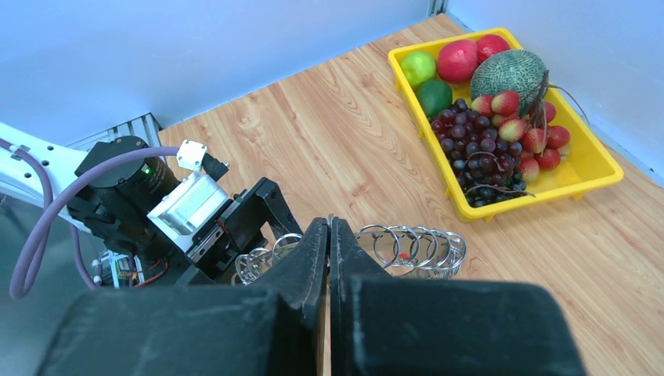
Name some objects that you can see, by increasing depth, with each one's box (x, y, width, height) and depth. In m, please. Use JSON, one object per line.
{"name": "dark grape bunch", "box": [431, 98, 95, 110], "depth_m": 0.486}
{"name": "yellow plastic basket", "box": [388, 27, 236, 195], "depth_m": 0.526}
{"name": "green melon", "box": [471, 49, 76, 65], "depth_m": 0.526}
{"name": "dark green lime", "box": [416, 79, 37, 40], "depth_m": 0.594}
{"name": "red apple", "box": [437, 39, 41, 45], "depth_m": 0.603}
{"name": "red apple", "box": [477, 34, 34, 29], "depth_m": 0.624}
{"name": "green apple", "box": [400, 51, 37, 38], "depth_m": 0.626}

